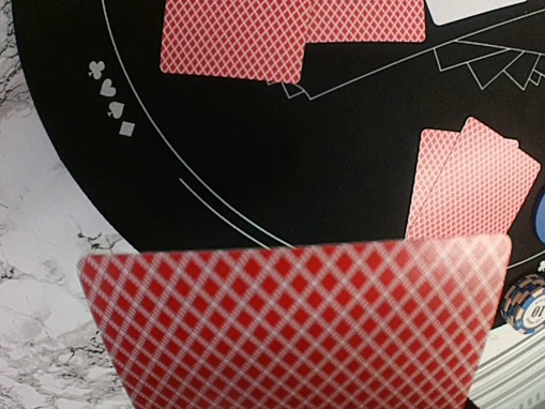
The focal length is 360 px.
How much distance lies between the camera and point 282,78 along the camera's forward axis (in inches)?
6.03

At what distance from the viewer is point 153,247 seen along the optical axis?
0.180m

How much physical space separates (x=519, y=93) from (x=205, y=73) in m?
0.162

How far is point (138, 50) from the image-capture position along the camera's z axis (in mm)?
147

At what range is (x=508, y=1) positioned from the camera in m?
0.138

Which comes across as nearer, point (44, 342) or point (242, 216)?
point (242, 216)

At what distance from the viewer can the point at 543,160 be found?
0.168 metres

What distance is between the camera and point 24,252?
7.19 inches

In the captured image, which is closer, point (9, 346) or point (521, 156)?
point (521, 156)

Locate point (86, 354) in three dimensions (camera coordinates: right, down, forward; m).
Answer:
(-0.128, 0.101, 0.211)

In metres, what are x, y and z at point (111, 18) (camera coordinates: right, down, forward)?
(-0.075, -0.084, 0.140)

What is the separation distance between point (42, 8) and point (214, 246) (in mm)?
151

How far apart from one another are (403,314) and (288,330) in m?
0.016

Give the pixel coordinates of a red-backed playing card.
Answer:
(298, 345)

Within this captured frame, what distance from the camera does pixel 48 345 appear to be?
0.683 feet

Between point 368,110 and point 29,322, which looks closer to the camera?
point 368,110

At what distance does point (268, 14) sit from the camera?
14.3 cm

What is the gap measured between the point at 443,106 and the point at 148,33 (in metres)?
0.143
